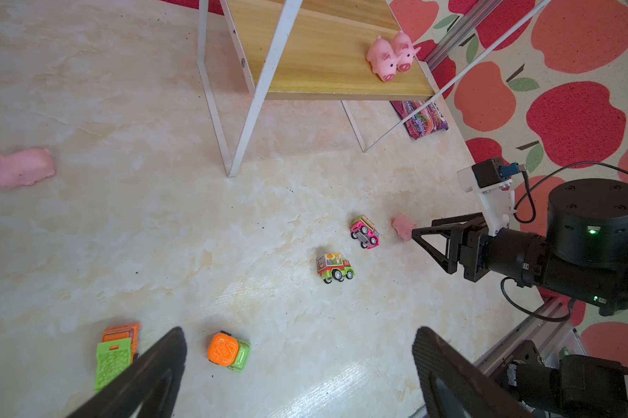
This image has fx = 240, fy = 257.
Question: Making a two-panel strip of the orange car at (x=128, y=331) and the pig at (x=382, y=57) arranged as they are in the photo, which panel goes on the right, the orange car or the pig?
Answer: the pig

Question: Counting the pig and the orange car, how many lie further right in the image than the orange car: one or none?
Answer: one

